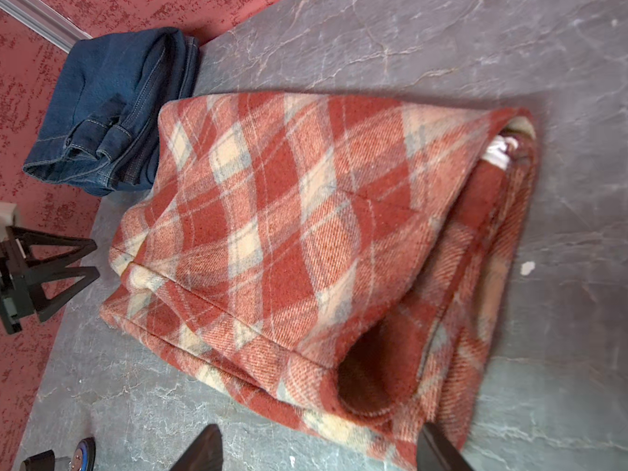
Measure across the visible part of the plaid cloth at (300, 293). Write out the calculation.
Actual span ~ 22.1 cm
Edge pixels: (268, 417), (353, 96)
Span in the image = sqrt((353 - 268)**2 + (417 - 96)**2) = 332 px
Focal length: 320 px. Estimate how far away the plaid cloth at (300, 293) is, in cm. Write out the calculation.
Distance from the camera = focal length * actual span / span in the image = 320 * 22.1 / 332 = 21.3 cm
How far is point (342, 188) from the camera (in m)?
0.220
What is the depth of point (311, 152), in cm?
24.9
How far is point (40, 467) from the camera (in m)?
0.334
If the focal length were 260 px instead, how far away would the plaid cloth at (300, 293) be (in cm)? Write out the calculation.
Distance from the camera = focal length * actual span / span in the image = 260 * 22.1 / 332 = 17.3 cm
